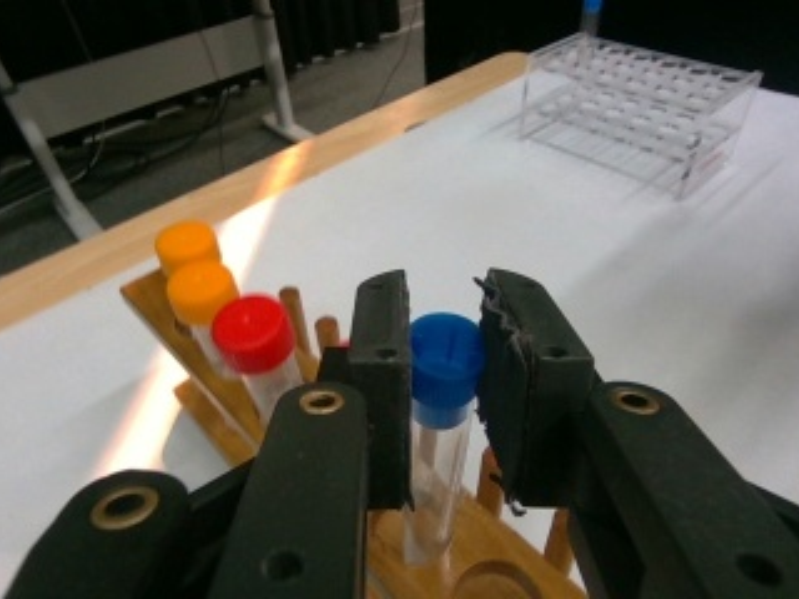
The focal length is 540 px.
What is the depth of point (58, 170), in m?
1.496
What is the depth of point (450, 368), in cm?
9.3
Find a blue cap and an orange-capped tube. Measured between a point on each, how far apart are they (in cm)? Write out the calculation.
Blue cap: at (443, 333), depth ≈ 9.9 cm
Orange-capped tube: at (186, 243), depth ≈ 18.6 cm
Gap across the image ≈ 8.5 cm
Depth gap = 18.6 - 9.9 = 8.7 cm
Straight-line distance = √(gap across the image² + depth gap²) = √(8.5² + 8.7²) = 12.2 cm
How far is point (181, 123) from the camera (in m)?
2.071
